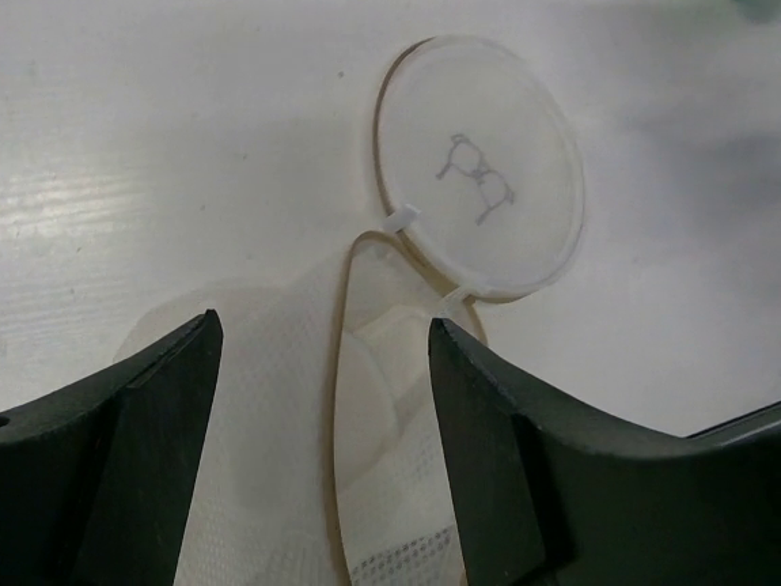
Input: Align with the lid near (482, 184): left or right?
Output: That's right.
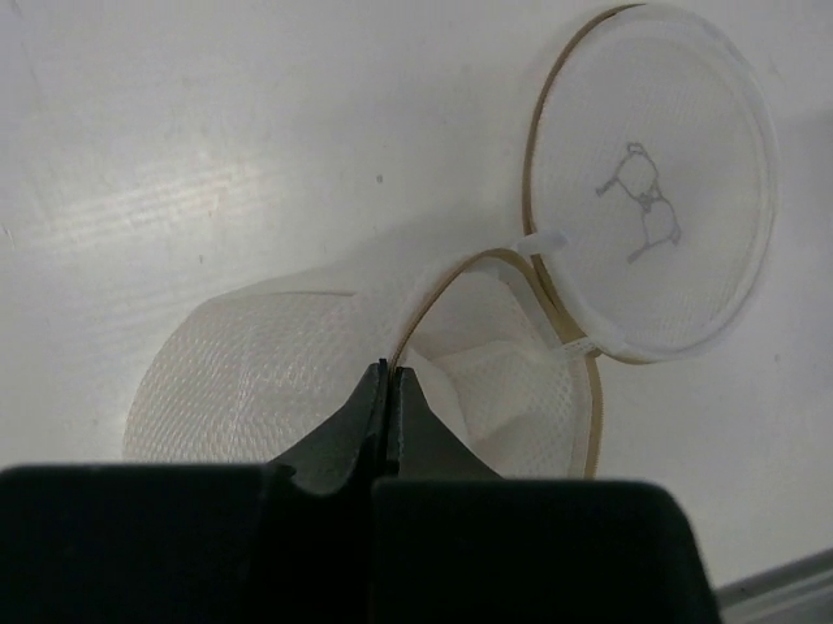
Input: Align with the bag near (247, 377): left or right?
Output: That's left.
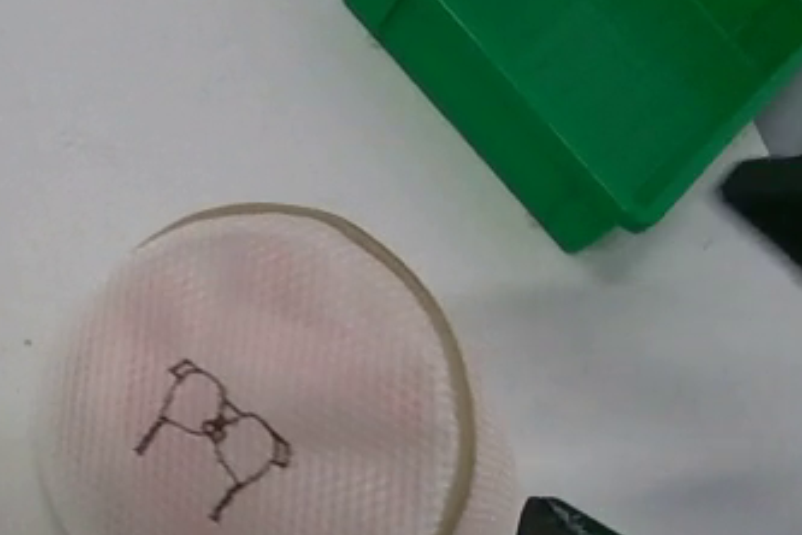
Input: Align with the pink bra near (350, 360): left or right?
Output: That's right.
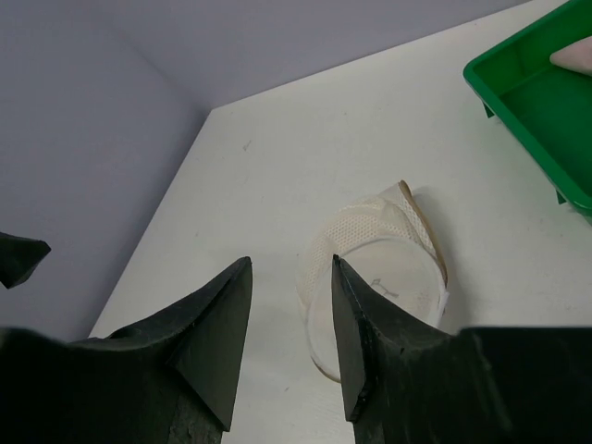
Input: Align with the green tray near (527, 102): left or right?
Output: That's right.
